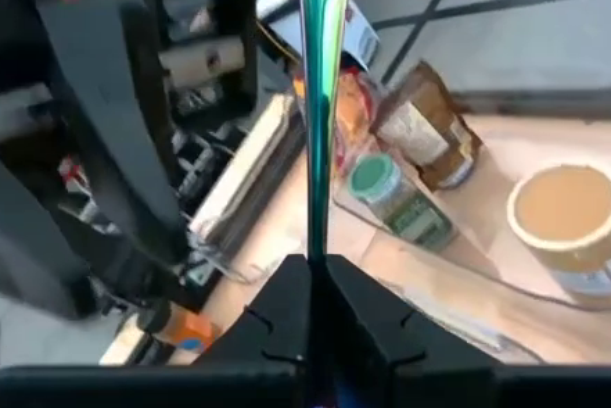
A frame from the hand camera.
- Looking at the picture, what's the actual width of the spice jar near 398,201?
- around 4.1 cm
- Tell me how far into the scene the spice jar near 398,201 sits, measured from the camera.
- around 37.5 cm
